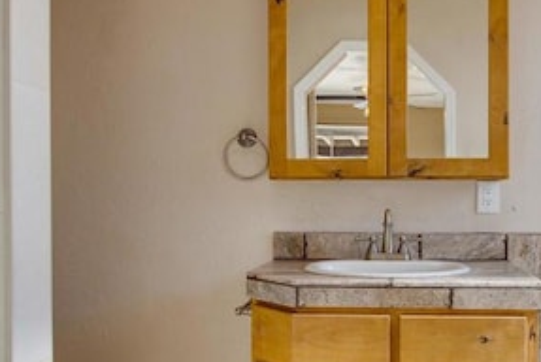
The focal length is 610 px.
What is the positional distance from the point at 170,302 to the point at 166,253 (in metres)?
0.18

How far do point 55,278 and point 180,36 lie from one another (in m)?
0.98

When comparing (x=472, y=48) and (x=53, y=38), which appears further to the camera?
(x=53, y=38)

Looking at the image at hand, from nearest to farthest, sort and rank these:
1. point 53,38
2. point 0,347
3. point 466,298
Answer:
1. point 0,347
2. point 466,298
3. point 53,38

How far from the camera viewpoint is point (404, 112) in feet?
6.59

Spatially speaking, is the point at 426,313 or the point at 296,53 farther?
the point at 296,53

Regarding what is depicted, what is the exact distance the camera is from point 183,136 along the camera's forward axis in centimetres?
227

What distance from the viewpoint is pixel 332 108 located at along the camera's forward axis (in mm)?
2072

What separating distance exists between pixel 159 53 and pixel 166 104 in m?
0.18

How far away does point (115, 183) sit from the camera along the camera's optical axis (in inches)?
91.5

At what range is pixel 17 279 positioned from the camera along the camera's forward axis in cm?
118

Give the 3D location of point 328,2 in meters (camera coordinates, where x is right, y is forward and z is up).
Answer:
(0.21, 2.09, 0.60)

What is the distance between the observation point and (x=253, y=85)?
7.30ft

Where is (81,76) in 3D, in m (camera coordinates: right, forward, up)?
(-0.66, 2.36, 0.37)

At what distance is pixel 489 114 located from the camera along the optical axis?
1.96 meters

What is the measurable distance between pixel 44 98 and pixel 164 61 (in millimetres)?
1053

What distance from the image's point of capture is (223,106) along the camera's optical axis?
7.38 ft

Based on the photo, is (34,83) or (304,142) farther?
(304,142)

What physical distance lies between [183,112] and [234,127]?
0.19 m

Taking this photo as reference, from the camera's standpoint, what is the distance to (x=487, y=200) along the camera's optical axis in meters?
2.03

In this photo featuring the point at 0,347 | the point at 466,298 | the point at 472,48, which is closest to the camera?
the point at 0,347

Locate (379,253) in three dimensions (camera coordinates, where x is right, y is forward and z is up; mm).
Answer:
(379, 2048, -250)

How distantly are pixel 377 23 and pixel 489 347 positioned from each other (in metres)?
1.12
